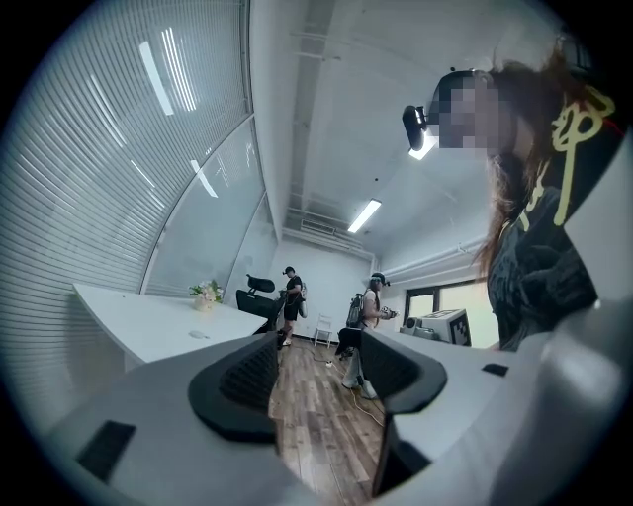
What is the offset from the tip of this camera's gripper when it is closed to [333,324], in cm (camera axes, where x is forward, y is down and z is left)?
(351.4, 173.9, -40.7)

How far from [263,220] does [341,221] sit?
6.881 feet

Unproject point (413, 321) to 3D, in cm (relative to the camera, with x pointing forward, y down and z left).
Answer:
(19.8, 10.4, -15.0)

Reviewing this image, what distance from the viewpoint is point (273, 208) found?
2478 mm

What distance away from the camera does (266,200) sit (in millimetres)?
2124

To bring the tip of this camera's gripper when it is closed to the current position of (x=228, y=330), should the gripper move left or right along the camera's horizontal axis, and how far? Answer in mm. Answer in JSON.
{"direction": "left", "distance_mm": 441}

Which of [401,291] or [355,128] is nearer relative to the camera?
[355,128]

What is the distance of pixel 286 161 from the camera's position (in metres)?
2.299

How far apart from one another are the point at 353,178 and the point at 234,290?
8.808 feet

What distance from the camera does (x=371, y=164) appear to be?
2200mm

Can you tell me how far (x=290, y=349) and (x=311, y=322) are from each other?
1036 mm

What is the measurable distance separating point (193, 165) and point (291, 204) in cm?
310.7

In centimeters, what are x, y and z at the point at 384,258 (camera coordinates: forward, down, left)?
(392.0, 9.0, -183.8)

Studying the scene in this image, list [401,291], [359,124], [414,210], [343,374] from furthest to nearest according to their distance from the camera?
[401,291], [414,210], [343,374], [359,124]

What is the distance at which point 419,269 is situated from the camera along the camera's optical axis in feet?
7.938

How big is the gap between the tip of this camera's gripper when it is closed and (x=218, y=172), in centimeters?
127.8

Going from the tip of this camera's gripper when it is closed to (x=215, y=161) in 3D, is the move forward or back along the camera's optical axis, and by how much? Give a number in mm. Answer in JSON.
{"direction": "forward", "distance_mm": 715}

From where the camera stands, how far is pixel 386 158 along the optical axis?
2.011 m

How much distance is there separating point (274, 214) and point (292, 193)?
950 mm

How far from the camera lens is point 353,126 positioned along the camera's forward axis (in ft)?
5.510

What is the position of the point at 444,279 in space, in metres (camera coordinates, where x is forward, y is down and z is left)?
(2.204, 0.434, -2.290)

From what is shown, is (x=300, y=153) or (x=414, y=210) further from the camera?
(x=414, y=210)

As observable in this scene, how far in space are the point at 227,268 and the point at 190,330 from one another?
1.182 m

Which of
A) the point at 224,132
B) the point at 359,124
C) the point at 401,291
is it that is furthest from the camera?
the point at 401,291

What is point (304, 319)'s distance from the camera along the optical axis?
3535 millimetres

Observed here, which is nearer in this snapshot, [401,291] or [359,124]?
[359,124]

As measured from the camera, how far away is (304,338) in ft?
11.227
